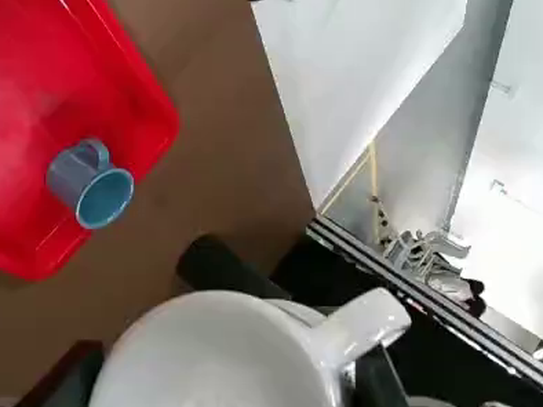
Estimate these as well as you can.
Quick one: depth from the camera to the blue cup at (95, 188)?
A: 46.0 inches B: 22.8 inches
B

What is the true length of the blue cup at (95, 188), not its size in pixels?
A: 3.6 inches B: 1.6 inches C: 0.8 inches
A

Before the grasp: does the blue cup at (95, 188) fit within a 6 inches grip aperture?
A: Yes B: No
A

